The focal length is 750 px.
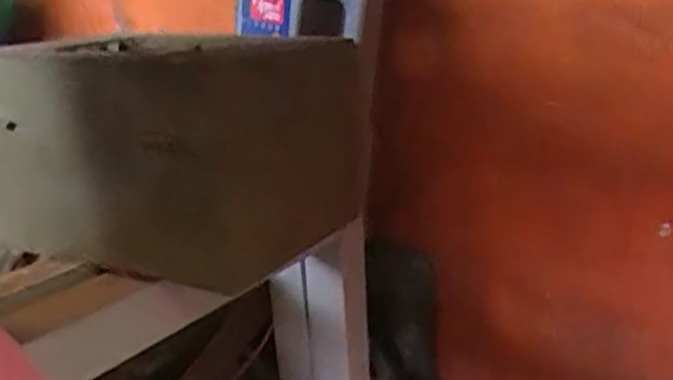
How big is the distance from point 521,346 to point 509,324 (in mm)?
26

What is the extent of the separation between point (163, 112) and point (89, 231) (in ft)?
0.330

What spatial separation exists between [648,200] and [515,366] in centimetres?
22.5

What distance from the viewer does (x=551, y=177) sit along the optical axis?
0.631 meters

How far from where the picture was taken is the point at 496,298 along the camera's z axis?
0.700 meters

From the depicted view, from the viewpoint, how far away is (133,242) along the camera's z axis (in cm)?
44.3

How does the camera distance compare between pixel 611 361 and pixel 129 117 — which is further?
pixel 611 361

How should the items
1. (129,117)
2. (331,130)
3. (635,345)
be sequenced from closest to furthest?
(129,117) < (331,130) < (635,345)

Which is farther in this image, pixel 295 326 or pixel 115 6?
pixel 115 6

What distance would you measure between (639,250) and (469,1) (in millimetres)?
293

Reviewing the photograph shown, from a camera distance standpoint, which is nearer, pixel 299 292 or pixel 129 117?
pixel 129 117

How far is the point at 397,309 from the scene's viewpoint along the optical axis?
0.773 meters

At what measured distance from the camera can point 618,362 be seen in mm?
665

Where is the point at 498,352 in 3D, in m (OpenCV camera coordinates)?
(0.161, 0.162, 0.733)

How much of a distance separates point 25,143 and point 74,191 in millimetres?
44

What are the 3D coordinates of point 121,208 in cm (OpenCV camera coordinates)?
(-12.5, 1.1, 43.7)

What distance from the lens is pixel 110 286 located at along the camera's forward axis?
18.13 inches

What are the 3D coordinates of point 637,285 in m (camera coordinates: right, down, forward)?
(0.251, 0.080, 0.614)

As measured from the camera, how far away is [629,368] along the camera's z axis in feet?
2.174

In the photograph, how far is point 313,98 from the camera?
438 mm

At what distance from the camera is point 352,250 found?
66.8cm

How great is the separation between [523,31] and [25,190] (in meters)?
0.469

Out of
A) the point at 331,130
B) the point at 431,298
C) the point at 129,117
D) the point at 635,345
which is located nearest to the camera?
the point at 129,117
